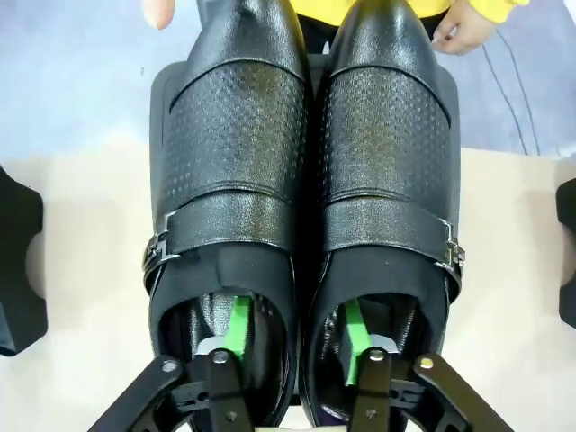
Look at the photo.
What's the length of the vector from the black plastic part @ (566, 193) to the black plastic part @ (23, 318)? around 61.9 cm
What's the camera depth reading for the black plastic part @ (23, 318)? around 25.6 cm
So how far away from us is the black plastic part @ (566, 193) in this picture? around 27.5 cm
